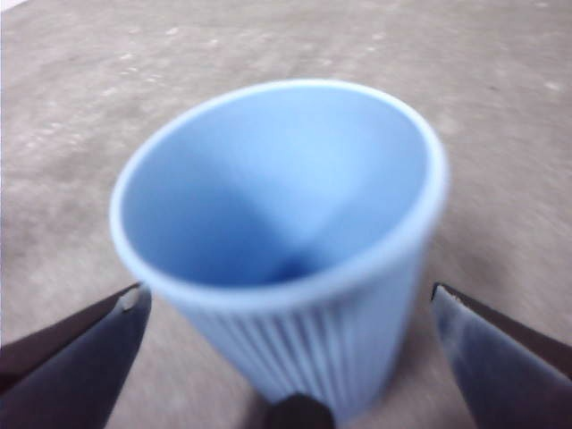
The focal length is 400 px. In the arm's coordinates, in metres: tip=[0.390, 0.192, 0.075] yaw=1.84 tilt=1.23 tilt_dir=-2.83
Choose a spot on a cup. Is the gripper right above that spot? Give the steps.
Cup: pixel (295, 269)
Going straight down, the gripper lands at: (307, 372)
Offset right in the picture ≈ 0.000 m
Offset up in the picture ≈ 0.020 m
Picture right, in the arm's axes = (cos(yaw), sin(yaw)) = (cos(1.84), sin(1.84)) = (-0.266, 0.964)
Picture up, in the arm's axes = (-sin(yaw), cos(yaw)) = (-0.964, -0.266)
Move = offset right × picture right + offset up × picture up = 0.000 × (-0.266, 0.964) + 0.020 × (-0.964, -0.266) = (-0.019, -0.005) m
Goal = tip + move = (0.390, 0.192) + (-0.019, -0.005) = (0.371, 0.187) m
Length of the move = √((-0.019)² + (-0.005)²) = 0.01965 m
Lined up (within 0.02 m)? 0.01965 < 0.02, so yes
